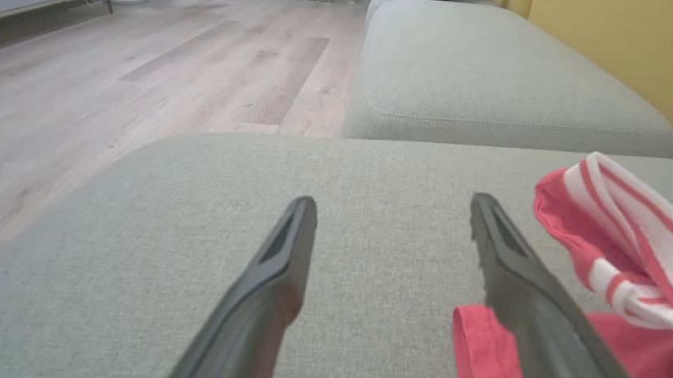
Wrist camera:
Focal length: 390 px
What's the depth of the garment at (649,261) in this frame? 11.3 centimetres
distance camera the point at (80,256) 29.9 centimetres
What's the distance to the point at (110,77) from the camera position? 167.9 centimetres
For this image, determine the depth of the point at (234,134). 48.7 centimetres
